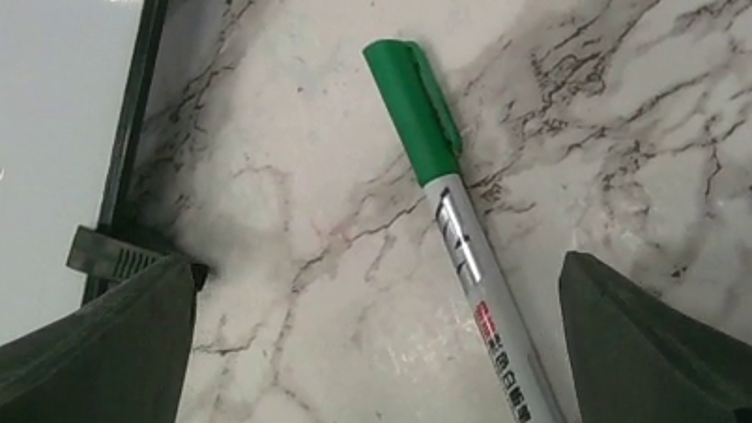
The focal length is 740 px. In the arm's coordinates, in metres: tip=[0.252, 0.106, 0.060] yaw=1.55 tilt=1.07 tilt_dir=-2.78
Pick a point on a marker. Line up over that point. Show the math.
Marker: pixel (425, 126)
Going straight down, the gripper lands at: (481, 267)
Offset right in the picture ≈ -0.014 m
Offset up in the picture ≈ 0.037 m
Picture right, in the arm's axes = (cos(yaw), sin(yaw)) = (cos(1.55), sin(1.55)) = (0.021, 1.000)
Picture up, in the arm's axes = (-sin(yaw), cos(yaw)) = (-1.000, 0.021)
Move = offset right × picture right + offset up × picture up = -0.014 × (0.021, 1.000) + 0.037 × (-1.000, 0.021) = (-0.037, -0.013) m
Target = tip + move = (0.252, 0.106) + (-0.037, -0.013) = (0.215, 0.093) m
Distance to move = √((-0.037)² + (-0.013)²) = 0.039 m
Lined up to begin with (within 0.02 m)? 0.039 ≥ 0.02, so no
